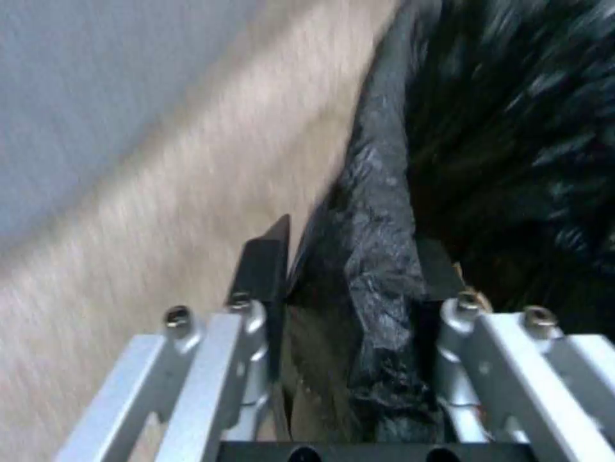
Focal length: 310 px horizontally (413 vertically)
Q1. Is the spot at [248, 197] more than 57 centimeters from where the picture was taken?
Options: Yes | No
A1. No

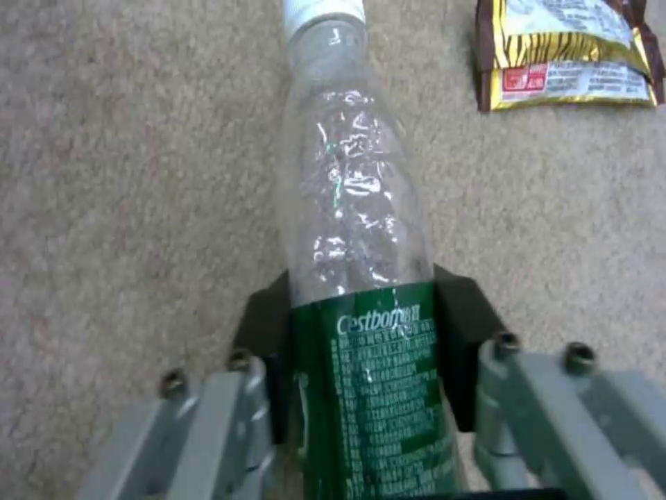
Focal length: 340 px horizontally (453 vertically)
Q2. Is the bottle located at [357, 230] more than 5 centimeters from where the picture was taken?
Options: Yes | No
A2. Yes

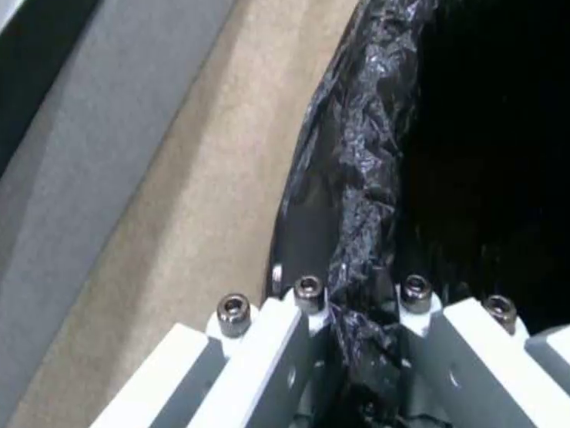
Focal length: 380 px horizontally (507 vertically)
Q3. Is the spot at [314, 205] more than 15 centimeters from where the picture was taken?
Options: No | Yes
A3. No

